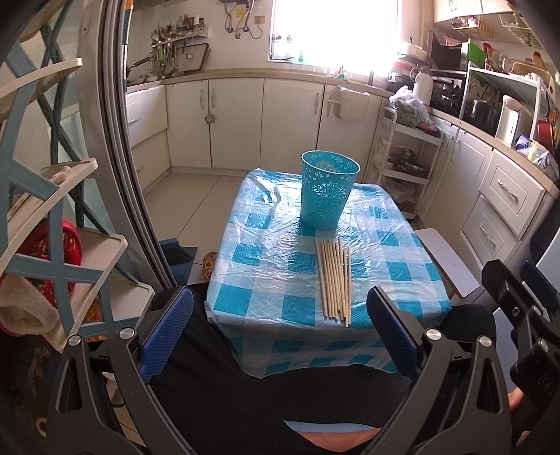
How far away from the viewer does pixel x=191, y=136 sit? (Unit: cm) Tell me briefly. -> Roughly 136.5 cm from the viewpoint.
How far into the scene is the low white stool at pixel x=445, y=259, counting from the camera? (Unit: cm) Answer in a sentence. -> I'd say 68.0 cm.
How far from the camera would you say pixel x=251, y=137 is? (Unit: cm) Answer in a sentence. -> Its depth is about 134.9 cm.
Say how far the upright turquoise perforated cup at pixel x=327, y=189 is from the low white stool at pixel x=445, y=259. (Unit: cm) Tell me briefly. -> ~66.0 cm
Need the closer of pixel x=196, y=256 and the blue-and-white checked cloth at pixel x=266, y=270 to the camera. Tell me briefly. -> the blue-and-white checked cloth at pixel x=266, y=270
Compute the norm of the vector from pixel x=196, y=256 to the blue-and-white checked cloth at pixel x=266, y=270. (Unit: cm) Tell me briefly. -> 67.7 cm
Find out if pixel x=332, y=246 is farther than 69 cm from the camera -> no
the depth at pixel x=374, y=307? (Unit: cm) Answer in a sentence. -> I'd estimate 9.8 cm.
